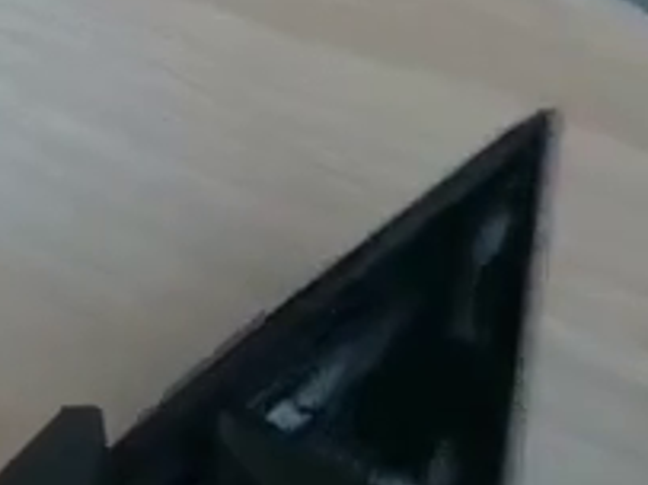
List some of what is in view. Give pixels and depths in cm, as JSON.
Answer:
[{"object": "black square plate", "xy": [413, 362], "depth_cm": 12.1}]

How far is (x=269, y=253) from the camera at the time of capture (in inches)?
5.38

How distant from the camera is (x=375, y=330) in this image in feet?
0.395

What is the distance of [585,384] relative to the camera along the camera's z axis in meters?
0.152

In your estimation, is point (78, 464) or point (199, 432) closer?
point (78, 464)

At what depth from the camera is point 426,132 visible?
0.473 ft

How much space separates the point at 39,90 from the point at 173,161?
2.0cm

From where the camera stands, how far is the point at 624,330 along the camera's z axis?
154 millimetres

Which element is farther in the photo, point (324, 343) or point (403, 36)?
point (403, 36)

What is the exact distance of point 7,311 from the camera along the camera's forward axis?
0.417 feet

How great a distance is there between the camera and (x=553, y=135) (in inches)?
5.90

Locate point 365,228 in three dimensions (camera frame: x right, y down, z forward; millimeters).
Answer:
(5, -2, 140)

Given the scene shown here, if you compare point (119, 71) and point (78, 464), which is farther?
point (119, 71)

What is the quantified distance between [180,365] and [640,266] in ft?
0.212

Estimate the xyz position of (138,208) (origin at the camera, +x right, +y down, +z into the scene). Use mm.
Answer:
(-24, -4, 132)

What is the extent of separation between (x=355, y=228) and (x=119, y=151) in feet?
0.106

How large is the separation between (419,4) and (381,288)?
44 mm

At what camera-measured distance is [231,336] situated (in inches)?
5.28
